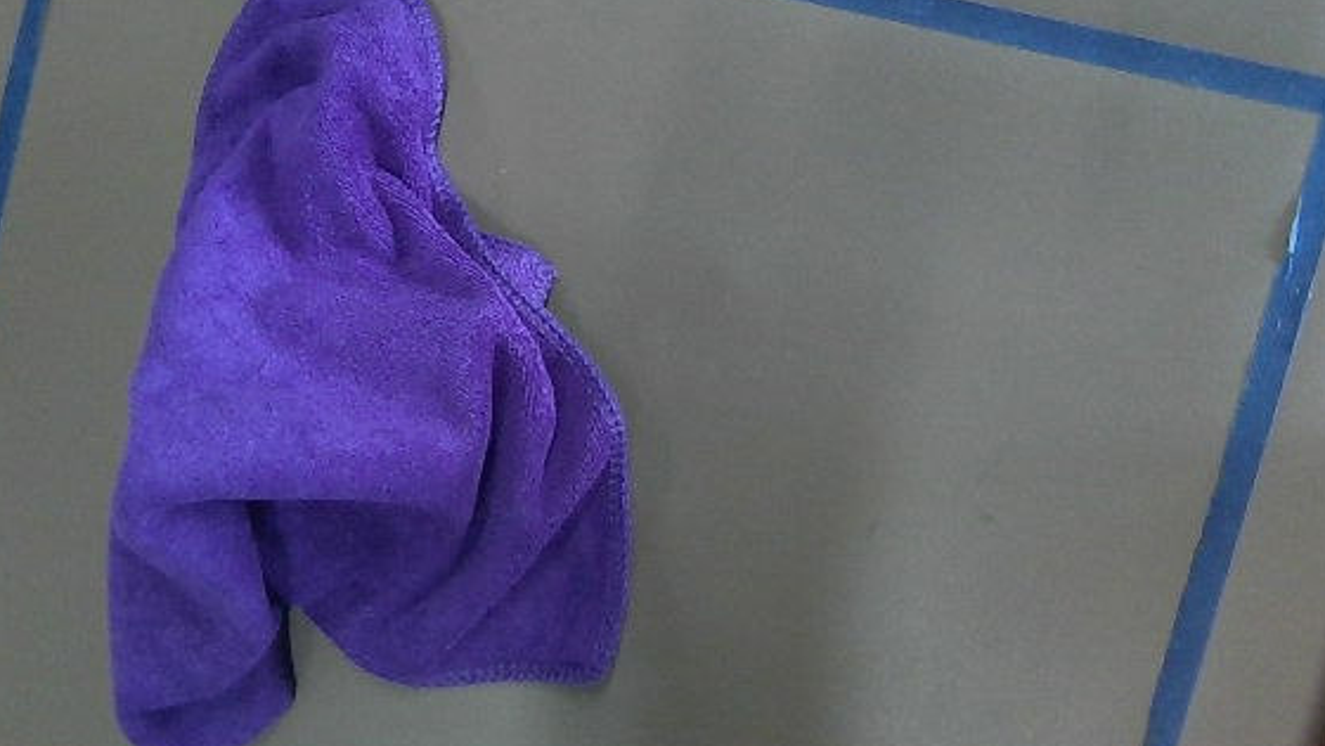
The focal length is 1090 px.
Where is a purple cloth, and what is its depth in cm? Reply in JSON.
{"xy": [377, 446], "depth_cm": 28.3}
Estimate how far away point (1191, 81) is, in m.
0.303
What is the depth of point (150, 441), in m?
0.252
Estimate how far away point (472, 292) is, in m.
0.310
